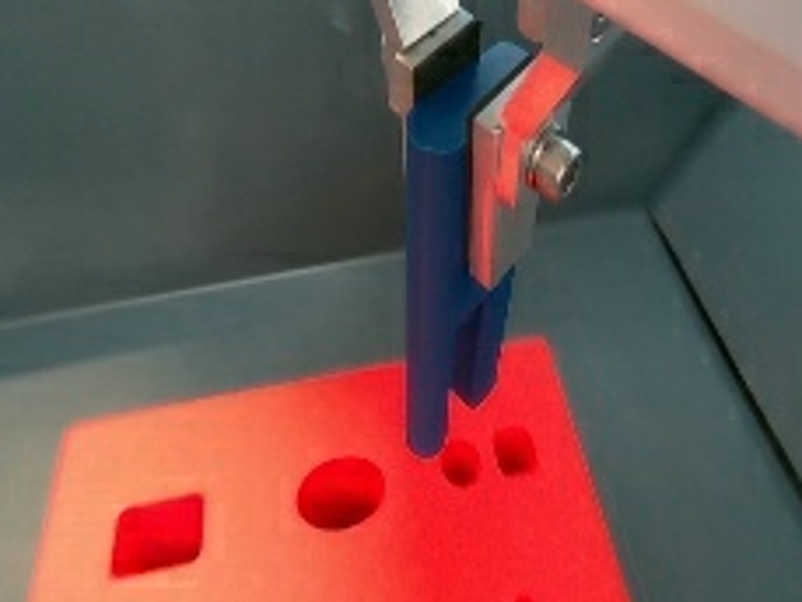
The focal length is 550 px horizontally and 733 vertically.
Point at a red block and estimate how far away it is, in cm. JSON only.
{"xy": [218, 579], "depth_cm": 21.4}
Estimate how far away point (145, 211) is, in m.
0.327
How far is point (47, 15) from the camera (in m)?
0.270
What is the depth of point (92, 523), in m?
0.223
